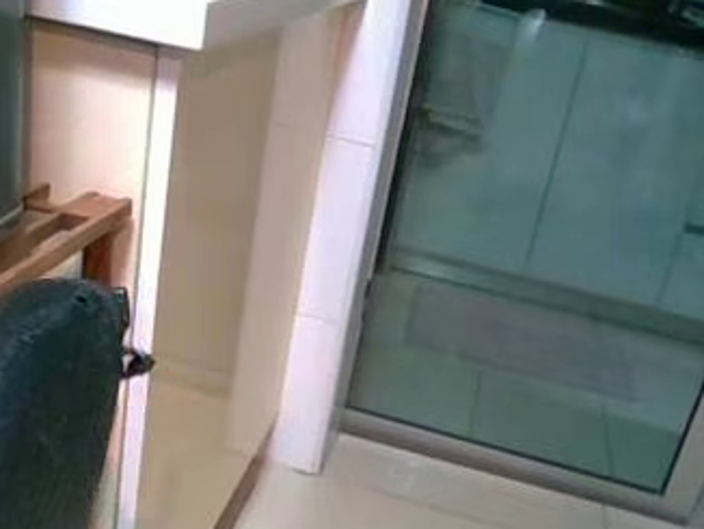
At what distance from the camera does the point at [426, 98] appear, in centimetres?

125.8 centimetres.

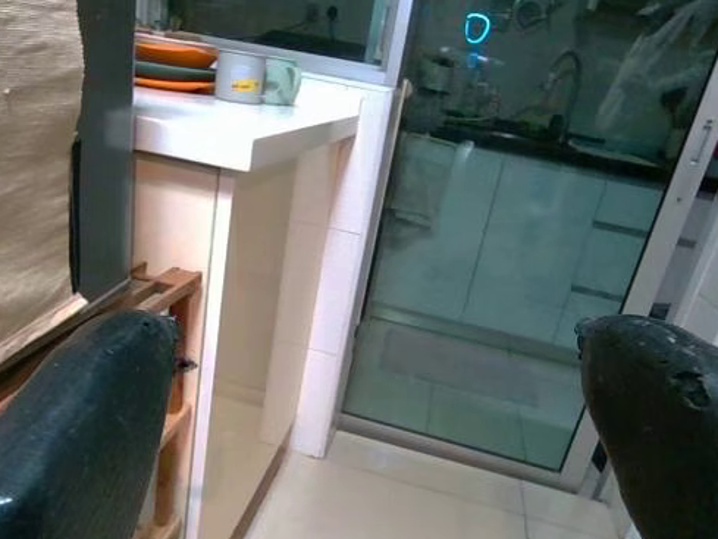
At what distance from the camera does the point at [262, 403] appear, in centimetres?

95.3 centimetres.

